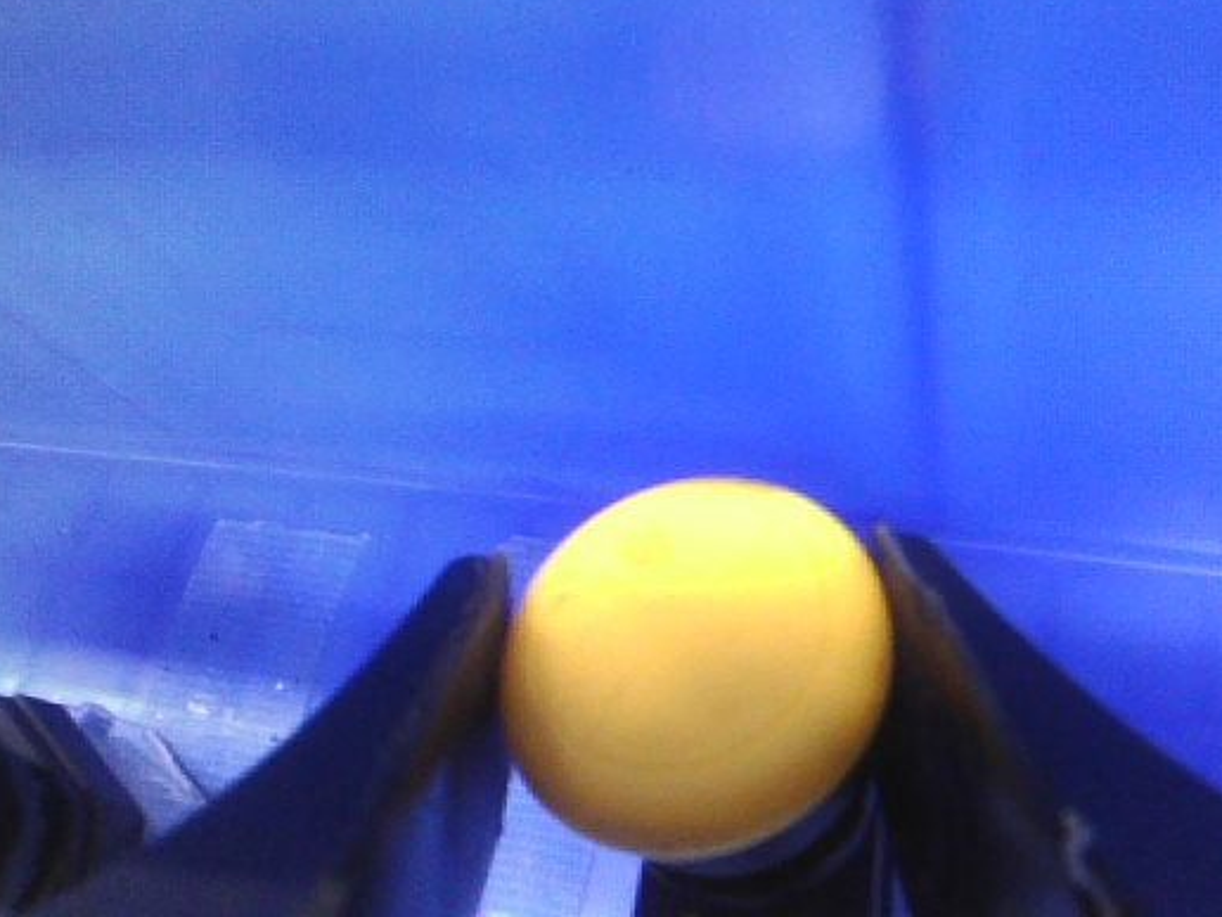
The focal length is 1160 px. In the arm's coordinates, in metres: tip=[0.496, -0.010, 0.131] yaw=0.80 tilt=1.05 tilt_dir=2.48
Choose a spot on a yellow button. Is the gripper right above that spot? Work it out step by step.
Yellow button: at (695, 664)
Spot straight below the gripper: (690, 638)
Gap right in the image ≈ 0.004 m
Gap up in the image ≈ -0.011 m
Image right, in the arm's axes = (cos(yaw), sin(yaw)) = (cos(0.80), sin(0.80)) = (0.697, 0.717)
Image up, in the arm's axes = (-sin(yaw), cos(yaw)) = (-0.717, 0.697)
Move = gap right · image right + gap up · image up = 0.004 · (0.697, 0.717) + (-0.011) · (-0.717, 0.697) = (0.011, -0.005) m
Target = tip + move = (0.496, -0.010) + (0.011, -0.005) = (0.507, -0.015) m
Length of the move = √(0.011² + (-0.005)²) = 0.012 m
Lined up (within 0.02 m)? 0.012 < 0.02, so yes
